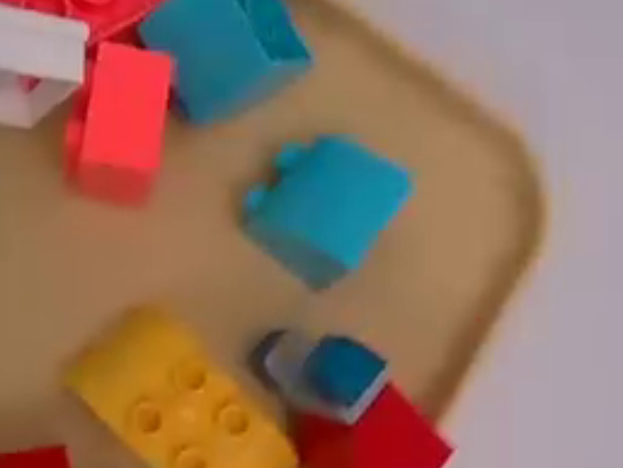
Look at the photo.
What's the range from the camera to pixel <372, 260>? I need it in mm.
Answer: It's roughly 291 mm from the lens.
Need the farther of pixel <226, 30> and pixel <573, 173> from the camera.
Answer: Pixel <573, 173>, by depth.
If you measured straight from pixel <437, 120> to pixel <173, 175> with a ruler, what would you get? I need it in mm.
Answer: It's about 85 mm.
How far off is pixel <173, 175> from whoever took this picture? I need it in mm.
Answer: Estimated at 279 mm.
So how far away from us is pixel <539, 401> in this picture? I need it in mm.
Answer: That's 299 mm.
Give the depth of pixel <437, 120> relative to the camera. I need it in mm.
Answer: Around 306 mm.
